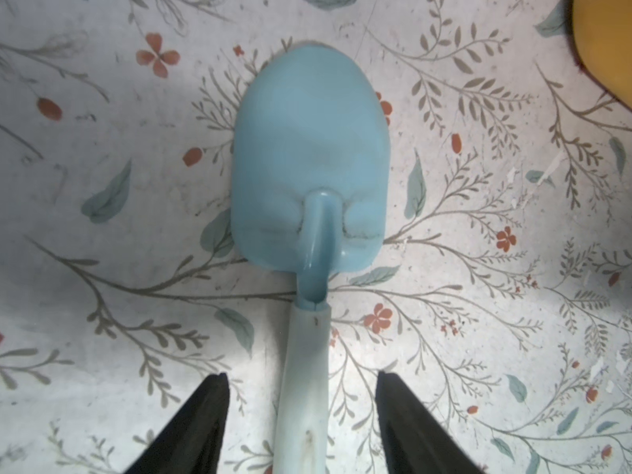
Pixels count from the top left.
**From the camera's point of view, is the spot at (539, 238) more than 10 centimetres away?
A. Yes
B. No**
A

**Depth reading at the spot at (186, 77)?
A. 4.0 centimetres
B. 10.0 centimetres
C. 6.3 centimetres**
B

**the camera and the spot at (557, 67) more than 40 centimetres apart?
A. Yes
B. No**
B

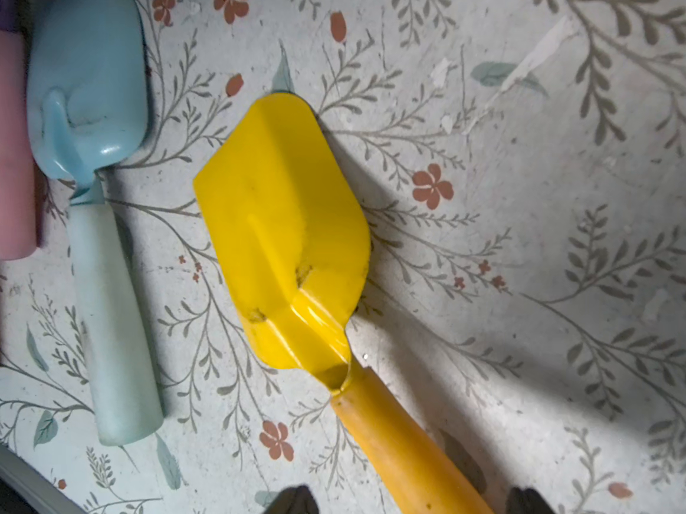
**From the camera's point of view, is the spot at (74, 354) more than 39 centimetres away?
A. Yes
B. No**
B

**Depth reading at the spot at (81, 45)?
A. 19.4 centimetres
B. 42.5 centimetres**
A

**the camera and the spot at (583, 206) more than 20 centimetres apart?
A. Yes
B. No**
B

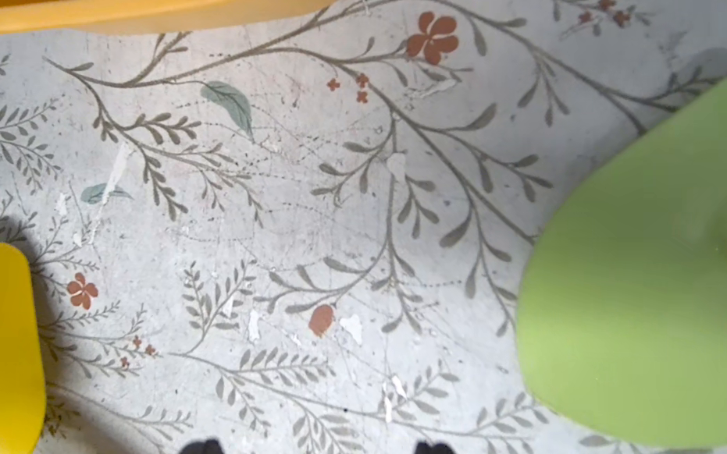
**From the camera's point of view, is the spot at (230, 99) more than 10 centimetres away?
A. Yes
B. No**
A

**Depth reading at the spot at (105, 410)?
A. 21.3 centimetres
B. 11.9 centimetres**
A

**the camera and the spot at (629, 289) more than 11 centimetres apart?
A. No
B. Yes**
B

